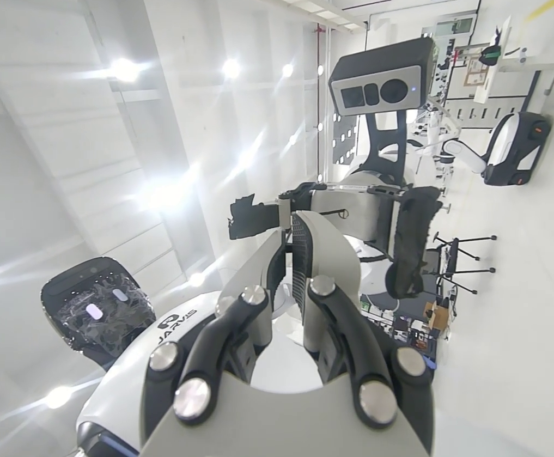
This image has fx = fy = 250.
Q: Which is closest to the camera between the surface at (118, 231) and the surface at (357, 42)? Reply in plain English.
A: In the depth comparison of the surface at (118, 231) and the surface at (357, 42), the closer one is the surface at (118, 231).
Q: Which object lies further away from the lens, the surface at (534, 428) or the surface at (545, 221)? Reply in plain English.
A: For the surface at (534, 428) versus the surface at (545, 221), the deeper object is the surface at (545, 221).
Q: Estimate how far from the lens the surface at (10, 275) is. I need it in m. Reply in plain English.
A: Measured from the camera, the surface at (10, 275) is 2.59 meters away.
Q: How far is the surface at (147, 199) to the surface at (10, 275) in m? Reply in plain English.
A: From the surface at (147, 199) to the surface at (10, 275) it is 1.53 meters.
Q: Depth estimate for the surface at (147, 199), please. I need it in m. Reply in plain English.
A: The range from the camera to the surface at (147, 199) is 3.45 meters.
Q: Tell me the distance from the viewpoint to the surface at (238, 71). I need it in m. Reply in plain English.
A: The camera is separated from the surface at (238, 71) by 4.37 meters.
